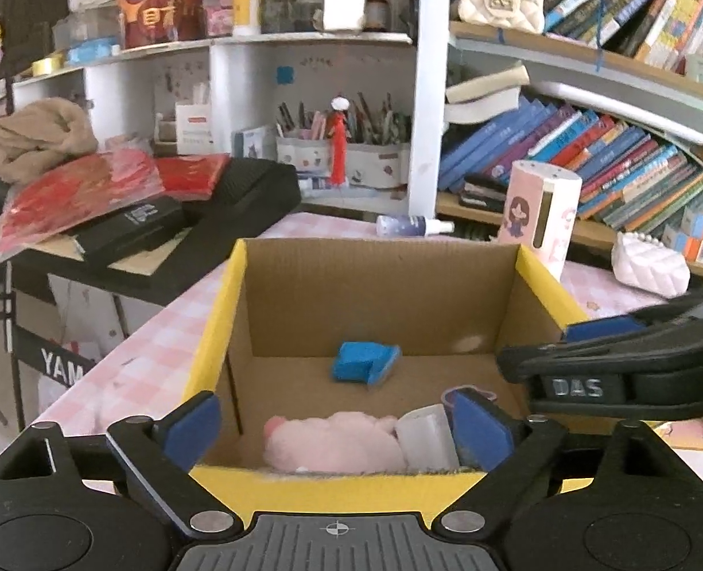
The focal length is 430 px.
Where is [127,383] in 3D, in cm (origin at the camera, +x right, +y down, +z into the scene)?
(-20.0, 8.7, 34.0)

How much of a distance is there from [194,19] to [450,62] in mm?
533

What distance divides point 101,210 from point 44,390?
32.02 inches

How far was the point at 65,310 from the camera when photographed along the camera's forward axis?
117.0 cm

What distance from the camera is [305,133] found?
2.742ft

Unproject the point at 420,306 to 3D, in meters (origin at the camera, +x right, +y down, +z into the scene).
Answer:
(0.059, 0.018, 0.367)

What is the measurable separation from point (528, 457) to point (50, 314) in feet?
6.512

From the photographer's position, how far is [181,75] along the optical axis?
988 mm

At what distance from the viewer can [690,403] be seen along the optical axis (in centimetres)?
8.9

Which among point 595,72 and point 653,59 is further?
point 595,72

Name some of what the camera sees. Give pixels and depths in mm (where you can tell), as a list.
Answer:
- blue block [364, 362]: 351 mm
- pink plush toy [332, 439]

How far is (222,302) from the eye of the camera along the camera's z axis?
249 millimetres

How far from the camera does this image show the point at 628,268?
0.522 m

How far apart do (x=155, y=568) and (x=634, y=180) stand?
77.9 cm

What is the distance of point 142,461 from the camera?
7.3 centimetres

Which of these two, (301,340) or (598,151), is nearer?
(301,340)

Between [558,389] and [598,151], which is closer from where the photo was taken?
[558,389]

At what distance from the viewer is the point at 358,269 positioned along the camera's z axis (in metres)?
0.347
